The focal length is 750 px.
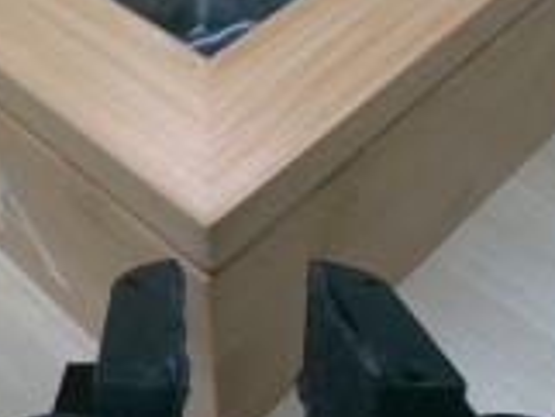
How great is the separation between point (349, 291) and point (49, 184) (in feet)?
0.228

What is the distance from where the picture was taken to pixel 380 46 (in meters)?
0.127

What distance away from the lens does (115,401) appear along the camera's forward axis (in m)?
0.070

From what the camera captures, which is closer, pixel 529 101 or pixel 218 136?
pixel 218 136

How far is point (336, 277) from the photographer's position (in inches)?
3.88

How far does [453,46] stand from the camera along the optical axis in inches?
5.28

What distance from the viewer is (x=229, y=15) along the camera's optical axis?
0.163 metres

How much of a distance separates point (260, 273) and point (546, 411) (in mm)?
93

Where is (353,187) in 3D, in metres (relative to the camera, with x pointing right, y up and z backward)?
(0.013, 0.003, -0.135)

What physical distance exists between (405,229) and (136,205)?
0.078 meters

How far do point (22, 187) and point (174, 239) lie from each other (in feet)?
0.182

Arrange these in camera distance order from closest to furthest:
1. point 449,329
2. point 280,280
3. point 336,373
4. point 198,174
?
point 336,373 < point 198,174 < point 280,280 < point 449,329

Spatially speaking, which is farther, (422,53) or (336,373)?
(422,53)

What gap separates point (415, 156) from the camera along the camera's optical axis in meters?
0.152

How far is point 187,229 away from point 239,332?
0.033 metres

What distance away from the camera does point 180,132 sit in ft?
0.369

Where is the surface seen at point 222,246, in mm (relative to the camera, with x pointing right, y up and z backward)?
(-8, -6, -109)

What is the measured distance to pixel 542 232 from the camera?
21.3 cm

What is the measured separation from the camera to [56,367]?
7.10 inches

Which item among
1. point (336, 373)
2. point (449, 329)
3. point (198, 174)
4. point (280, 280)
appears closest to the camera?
point (336, 373)

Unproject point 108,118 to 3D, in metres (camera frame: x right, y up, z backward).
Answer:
(-0.026, 0.014, -0.114)

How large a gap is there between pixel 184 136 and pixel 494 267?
0.120 meters

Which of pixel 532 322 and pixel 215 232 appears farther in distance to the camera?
pixel 532 322
